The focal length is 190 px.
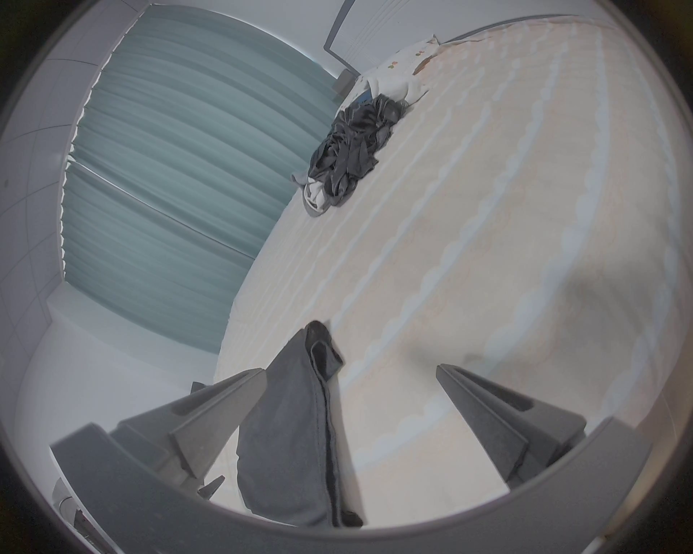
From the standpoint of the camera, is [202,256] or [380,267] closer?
[380,267]

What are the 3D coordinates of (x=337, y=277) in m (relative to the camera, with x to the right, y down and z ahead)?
(-0.012, 0.001, 0.277)

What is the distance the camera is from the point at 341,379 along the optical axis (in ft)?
0.606

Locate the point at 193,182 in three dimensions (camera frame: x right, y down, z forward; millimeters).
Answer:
(-1248, -773, 1158)

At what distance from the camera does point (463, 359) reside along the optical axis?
0.347ft

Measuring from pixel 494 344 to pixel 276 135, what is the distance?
5.615ft

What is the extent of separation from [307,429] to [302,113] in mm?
1774

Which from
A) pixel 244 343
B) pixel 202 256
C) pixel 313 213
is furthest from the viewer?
pixel 202 256

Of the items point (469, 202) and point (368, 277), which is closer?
point (469, 202)

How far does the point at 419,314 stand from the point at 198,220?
1.871 meters

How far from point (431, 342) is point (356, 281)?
0.418 feet

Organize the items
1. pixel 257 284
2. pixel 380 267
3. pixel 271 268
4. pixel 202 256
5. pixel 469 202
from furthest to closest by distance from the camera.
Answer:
pixel 202 256 > pixel 257 284 > pixel 271 268 > pixel 380 267 > pixel 469 202

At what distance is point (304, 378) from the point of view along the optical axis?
0.702 feet

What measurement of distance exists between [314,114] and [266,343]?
163.8cm

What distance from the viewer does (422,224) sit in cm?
18.7

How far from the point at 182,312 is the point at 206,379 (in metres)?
0.894

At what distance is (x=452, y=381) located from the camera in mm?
73

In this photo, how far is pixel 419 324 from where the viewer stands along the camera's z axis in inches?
5.70

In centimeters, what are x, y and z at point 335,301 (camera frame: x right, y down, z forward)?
(-1.4, 3.3, 25.4)

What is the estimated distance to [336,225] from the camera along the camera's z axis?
36.3cm

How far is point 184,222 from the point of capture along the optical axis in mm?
1288

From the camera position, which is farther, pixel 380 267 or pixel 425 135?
pixel 425 135

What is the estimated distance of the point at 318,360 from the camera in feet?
0.692
